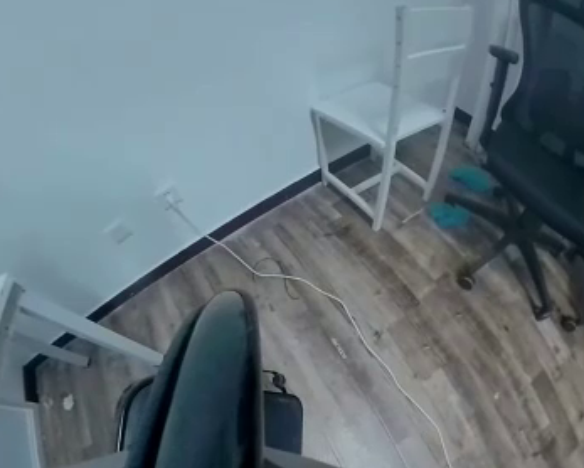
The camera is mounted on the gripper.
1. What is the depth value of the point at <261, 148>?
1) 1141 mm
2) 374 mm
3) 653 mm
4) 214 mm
1
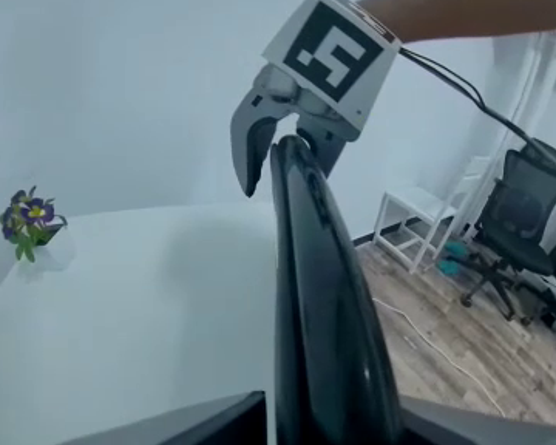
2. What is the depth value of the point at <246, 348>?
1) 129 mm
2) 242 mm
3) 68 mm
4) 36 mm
2
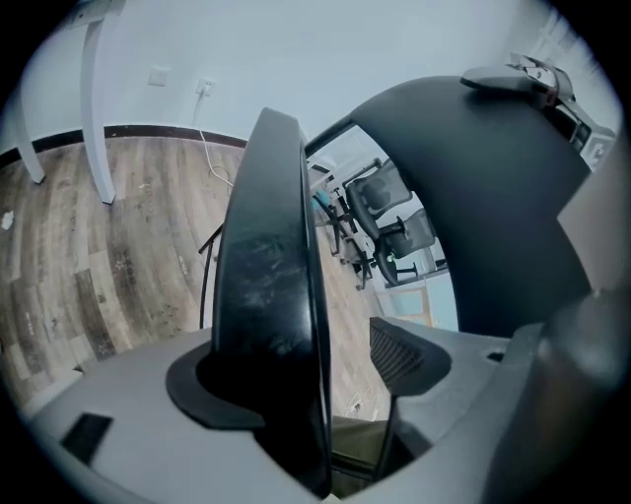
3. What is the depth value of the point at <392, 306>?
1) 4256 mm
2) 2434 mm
2
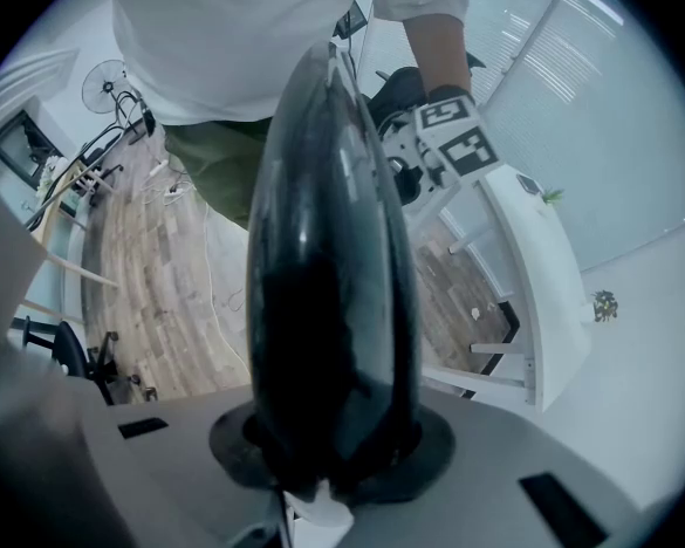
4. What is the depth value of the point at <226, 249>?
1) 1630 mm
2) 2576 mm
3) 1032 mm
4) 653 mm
3
